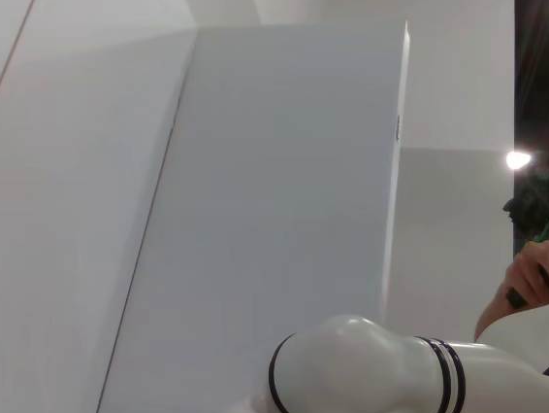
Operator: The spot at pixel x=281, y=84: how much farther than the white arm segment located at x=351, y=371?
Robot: 64.8 cm.
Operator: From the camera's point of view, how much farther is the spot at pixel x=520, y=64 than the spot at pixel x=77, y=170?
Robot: 293.8 cm.
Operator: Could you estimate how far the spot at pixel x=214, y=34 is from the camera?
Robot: 115.5 cm.
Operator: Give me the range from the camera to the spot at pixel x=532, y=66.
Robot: 371.1 cm.
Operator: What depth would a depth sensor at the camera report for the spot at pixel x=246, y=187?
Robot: 100.1 cm.
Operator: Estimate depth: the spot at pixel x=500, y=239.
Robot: 177.2 cm.
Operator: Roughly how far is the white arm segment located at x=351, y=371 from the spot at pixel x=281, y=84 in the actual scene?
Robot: 73.5 cm.
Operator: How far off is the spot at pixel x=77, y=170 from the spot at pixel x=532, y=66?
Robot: 354.6 cm.
